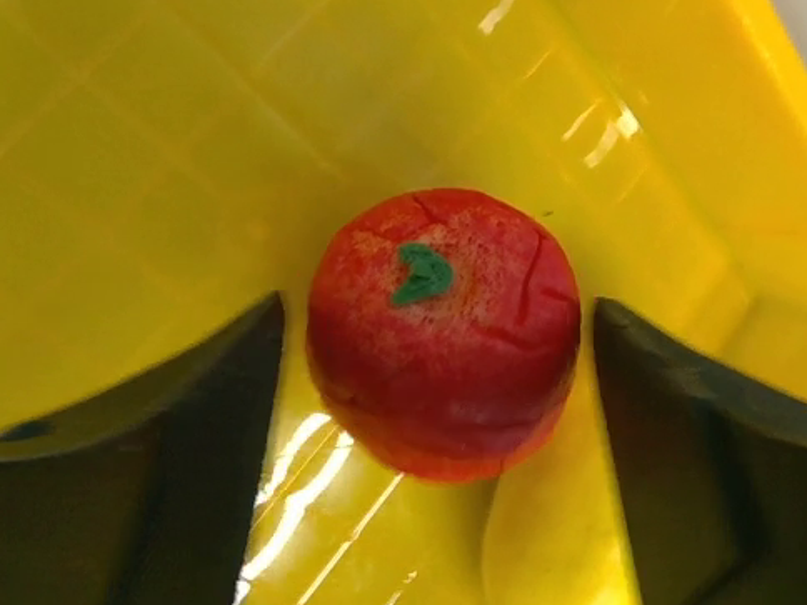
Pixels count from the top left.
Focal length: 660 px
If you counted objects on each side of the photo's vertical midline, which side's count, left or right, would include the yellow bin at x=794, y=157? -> right
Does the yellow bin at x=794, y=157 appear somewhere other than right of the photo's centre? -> no
